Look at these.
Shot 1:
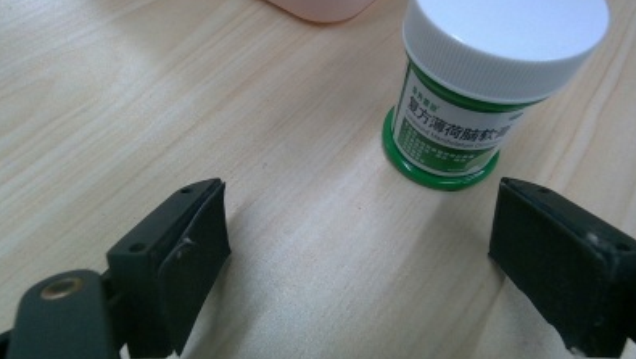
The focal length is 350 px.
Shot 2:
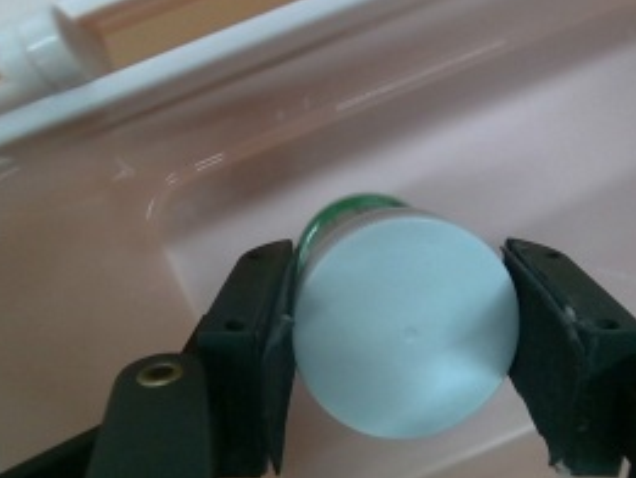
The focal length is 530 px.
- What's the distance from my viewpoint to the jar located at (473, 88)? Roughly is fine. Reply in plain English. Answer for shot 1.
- The jar located at (473, 88) lies at roughly 3 inches from the camera.
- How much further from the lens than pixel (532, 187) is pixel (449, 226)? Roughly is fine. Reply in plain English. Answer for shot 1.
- The distance from the camera to pixel (449, 226) exceeds that to pixel (532, 187) by 1 inch.
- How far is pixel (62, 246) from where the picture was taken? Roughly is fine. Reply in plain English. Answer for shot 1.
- Along the camera's viewing axis, pixel (62, 246) is 4 inches out.
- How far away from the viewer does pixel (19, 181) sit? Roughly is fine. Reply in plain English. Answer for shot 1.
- The depth at pixel (19, 181) is 4 inches.
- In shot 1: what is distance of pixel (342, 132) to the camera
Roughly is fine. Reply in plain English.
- The distance between the lens and pixel (342, 132) is 5 inches.
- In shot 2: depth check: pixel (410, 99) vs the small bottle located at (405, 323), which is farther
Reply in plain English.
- Looking at pixel (410, 99) and the small bottle located at (405, 323), the one further back is pixel (410, 99).
